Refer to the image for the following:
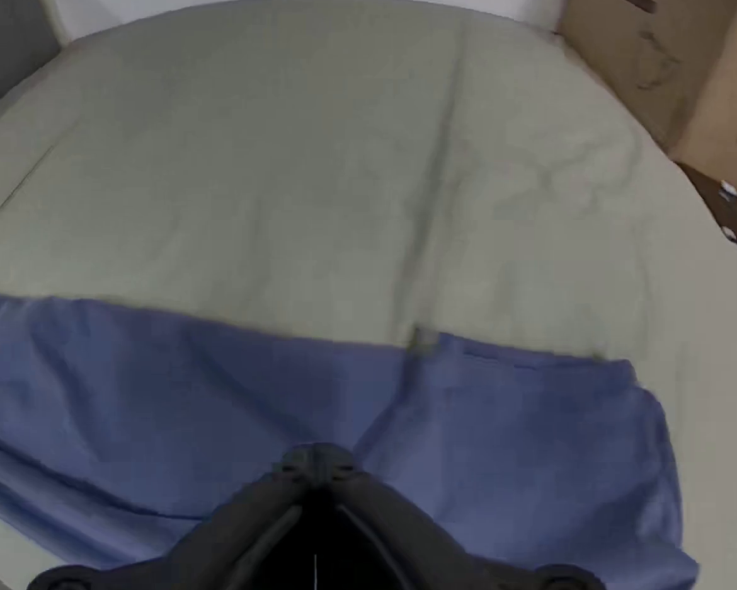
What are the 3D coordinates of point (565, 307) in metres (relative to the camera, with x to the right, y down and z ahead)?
(0.151, 0.009, 0.249)

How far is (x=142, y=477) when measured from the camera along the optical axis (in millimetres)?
160

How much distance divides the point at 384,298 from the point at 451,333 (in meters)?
0.050

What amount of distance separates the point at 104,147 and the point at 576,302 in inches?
19.85

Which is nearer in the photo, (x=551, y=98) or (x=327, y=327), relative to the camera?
(x=327, y=327)

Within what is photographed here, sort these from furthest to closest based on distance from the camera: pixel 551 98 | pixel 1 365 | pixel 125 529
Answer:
pixel 551 98, pixel 1 365, pixel 125 529

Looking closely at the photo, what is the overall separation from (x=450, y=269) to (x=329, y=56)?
1.303ft

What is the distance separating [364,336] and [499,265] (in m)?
0.120

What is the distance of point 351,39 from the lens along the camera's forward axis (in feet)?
1.629

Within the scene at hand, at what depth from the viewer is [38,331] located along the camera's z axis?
0.632 feet

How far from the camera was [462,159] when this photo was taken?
12.88 inches

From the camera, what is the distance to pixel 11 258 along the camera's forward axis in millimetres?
226

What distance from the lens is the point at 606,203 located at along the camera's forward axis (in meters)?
0.323

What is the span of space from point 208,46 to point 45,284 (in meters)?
0.500

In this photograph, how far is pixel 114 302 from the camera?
216 millimetres

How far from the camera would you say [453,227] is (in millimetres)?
278

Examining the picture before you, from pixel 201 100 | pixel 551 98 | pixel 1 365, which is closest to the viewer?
pixel 1 365

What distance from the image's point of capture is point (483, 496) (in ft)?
0.584

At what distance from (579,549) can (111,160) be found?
0.530 metres

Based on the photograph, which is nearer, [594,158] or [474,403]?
[474,403]

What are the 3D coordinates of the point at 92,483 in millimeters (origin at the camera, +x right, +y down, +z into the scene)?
(-162, 116, 152)

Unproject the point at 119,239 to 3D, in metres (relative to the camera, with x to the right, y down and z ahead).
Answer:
(-0.205, -0.048, 0.246)

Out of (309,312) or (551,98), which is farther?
(551,98)
